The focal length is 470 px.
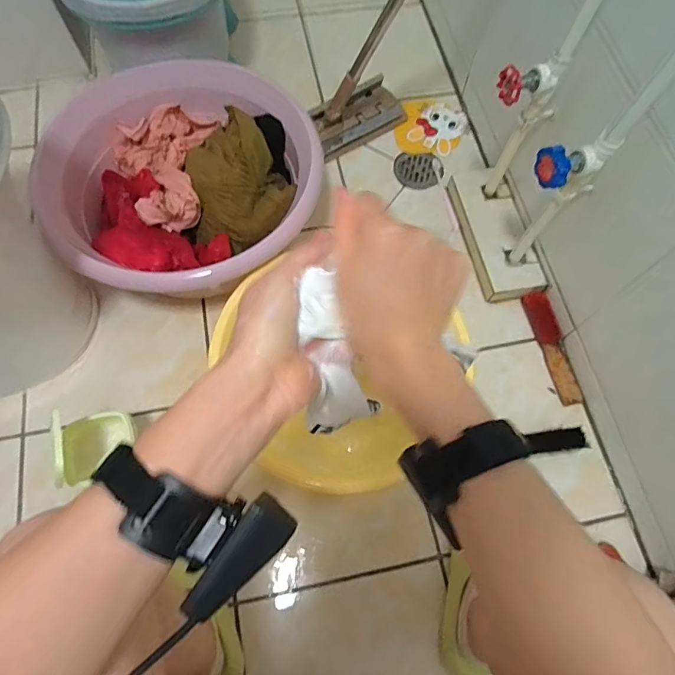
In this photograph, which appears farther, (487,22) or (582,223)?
(487,22)

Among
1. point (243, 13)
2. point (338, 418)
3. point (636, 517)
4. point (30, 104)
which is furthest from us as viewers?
point (243, 13)

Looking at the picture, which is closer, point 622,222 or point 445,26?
point 622,222

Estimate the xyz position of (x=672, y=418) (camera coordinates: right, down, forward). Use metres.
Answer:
(0.432, 0.104, 0.609)

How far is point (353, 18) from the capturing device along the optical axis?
47.05 inches

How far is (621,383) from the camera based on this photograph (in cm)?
70.9

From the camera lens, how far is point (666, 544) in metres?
0.69

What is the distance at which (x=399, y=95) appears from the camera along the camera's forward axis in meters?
1.10

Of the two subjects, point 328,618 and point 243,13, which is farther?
point 243,13

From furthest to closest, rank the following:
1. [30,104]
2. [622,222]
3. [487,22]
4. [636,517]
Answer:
[30,104] → [487,22] → [636,517] → [622,222]

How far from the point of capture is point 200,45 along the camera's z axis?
930mm

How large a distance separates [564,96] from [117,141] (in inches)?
30.65

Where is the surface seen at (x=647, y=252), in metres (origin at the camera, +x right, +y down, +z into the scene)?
(0.404, -0.110, 0.615)

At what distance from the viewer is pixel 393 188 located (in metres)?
0.99

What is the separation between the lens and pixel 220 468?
252 mm

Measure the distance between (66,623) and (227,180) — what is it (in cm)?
66.9

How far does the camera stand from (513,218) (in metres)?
0.91

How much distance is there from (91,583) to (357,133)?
983 mm

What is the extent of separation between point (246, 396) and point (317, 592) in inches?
22.72

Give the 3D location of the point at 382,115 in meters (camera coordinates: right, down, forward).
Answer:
(0.098, -0.489, 1.042)

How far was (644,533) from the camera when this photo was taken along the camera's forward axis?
0.73 metres

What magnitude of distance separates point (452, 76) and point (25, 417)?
1.13 meters

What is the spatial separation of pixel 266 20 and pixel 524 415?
114.3 centimetres
